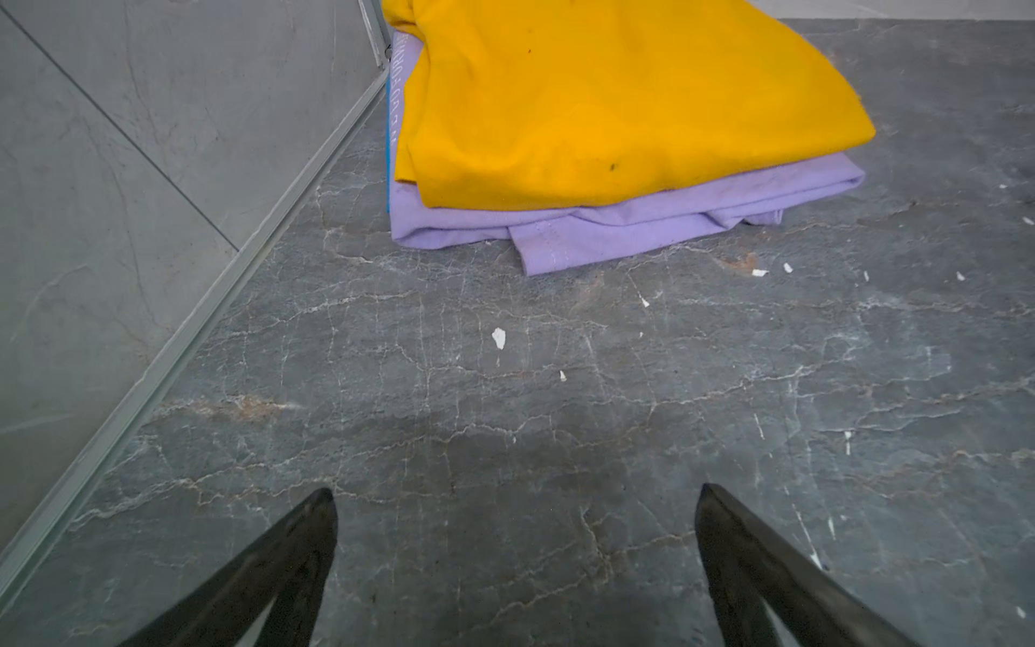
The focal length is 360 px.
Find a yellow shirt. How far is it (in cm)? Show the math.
Pixel: (573, 102)
Opposite edges: (405, 105), (860, 105)
Size in pixels = 860 - 405 = 455 px
Actual size ≈ 20.8 cm
Distance from the camera = focal length × actual size / size in pixels = 360 × 20.8 / 455 = 16.5 cm
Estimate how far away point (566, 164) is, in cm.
15.4
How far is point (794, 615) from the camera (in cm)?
6.3
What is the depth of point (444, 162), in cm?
14.9
